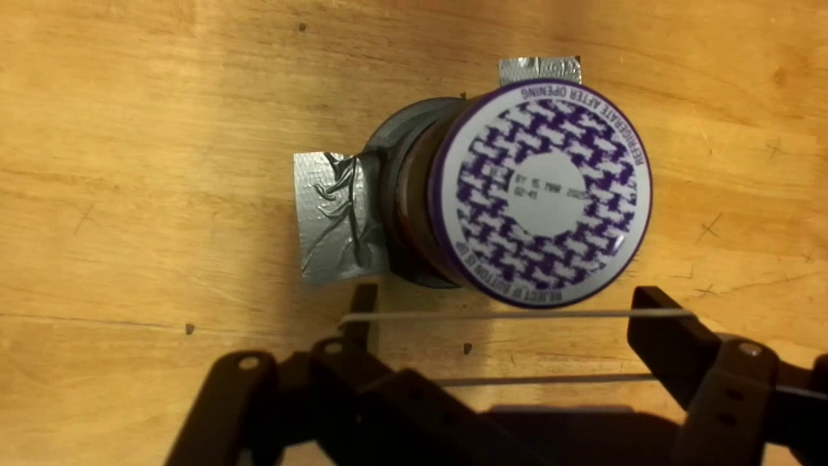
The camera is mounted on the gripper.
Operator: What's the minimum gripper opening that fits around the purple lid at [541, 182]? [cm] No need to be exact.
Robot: About 7 cm.
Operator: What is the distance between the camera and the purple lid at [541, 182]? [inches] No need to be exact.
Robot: About 5 in.
